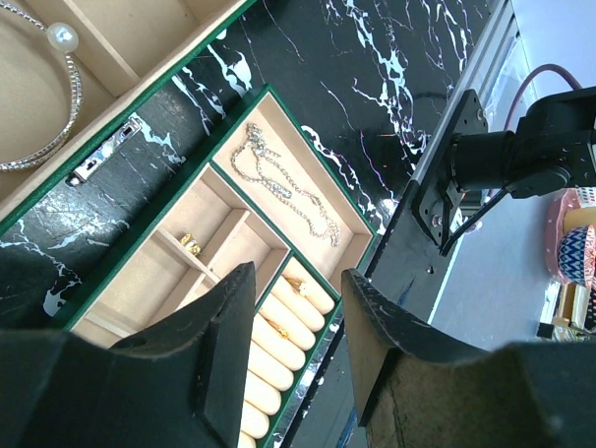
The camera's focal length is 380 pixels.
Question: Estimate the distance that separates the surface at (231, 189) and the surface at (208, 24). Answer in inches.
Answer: 3.5 inches.

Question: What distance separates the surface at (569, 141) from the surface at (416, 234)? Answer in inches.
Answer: 6.3 inches.

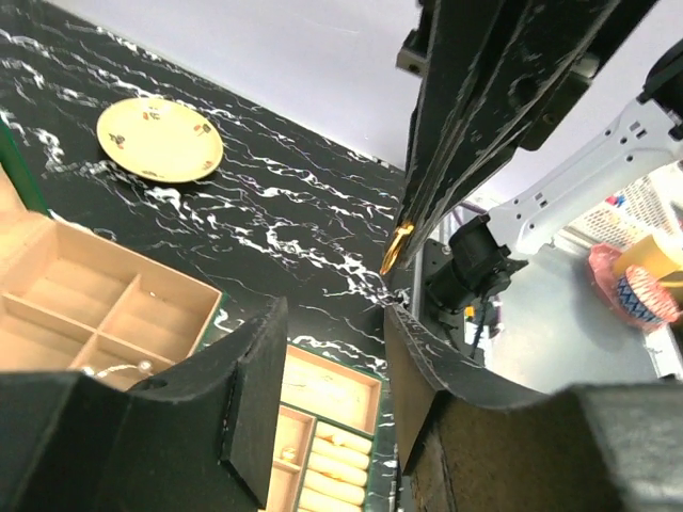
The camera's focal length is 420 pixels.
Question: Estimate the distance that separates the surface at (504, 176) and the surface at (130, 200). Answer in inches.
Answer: 25.9 inches.

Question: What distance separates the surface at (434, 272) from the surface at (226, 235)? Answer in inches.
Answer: 11.9 inches.

